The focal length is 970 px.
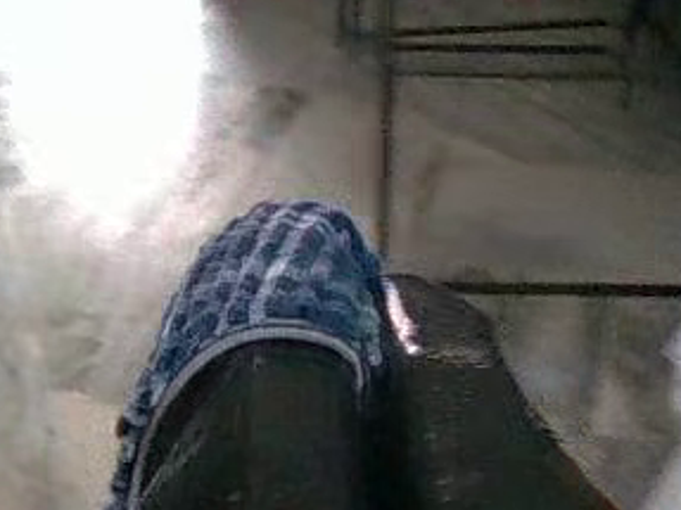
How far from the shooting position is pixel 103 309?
1.11 metres

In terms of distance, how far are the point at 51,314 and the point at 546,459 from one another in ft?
3.61

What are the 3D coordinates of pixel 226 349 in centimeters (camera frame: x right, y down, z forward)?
(-0.8, 0.7, 6.9)

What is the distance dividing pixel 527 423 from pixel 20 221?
4.071 feet

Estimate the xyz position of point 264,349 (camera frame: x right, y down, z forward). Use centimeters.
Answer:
(-0.5, 0.7, 6.8)

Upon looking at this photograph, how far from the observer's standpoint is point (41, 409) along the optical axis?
3.267ft

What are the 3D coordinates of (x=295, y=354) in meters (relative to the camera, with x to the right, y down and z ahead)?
(-0.003, 0.007, 0.068)

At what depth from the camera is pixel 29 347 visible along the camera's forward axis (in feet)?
3.49

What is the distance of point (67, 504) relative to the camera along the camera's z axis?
91.3 cm

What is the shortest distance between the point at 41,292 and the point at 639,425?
684 millimetres

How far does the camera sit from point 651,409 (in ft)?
3.36

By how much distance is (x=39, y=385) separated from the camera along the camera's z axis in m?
1.02

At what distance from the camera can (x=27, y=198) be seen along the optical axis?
1.27 metres

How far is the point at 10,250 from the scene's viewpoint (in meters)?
1.19

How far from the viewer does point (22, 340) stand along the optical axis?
1070mm
